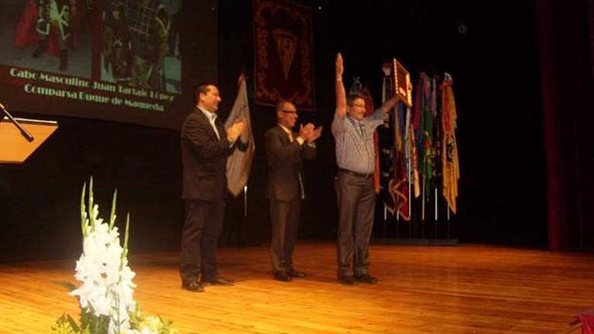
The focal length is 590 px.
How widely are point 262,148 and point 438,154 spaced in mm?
2111

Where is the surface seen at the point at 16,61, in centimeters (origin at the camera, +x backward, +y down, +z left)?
(-470, -84, 223)

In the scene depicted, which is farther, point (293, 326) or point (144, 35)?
point (144, 35)

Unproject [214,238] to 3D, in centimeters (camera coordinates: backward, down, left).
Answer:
(-362, 44, 50)

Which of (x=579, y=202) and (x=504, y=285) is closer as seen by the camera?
(x=504, y=285)

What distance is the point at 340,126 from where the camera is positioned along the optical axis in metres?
3.69

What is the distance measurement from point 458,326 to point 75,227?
4.19m

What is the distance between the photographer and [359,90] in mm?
7512

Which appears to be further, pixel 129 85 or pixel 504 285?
pixel 129 85

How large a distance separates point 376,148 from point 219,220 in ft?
13.0

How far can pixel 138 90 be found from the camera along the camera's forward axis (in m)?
5.48

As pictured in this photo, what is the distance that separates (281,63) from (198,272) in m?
4.34

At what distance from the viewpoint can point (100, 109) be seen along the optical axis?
17.2 feet

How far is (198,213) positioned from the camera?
11.4ft

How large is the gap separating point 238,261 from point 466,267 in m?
1.94

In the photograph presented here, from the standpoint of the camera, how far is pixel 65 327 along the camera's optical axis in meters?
1.40

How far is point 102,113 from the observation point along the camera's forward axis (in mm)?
5258

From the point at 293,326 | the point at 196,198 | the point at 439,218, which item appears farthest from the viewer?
the point at 439,218

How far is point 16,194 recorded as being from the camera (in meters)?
5.18

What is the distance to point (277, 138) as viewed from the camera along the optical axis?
3.92m

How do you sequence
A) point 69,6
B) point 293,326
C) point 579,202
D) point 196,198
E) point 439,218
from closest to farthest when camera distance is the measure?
point 293,326 < point 196,198 < point 69,6 < point 579,202 < point 439,218

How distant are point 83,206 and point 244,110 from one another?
5387mm

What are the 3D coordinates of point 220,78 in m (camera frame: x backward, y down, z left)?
(-6.85, -1.02, 0.89)
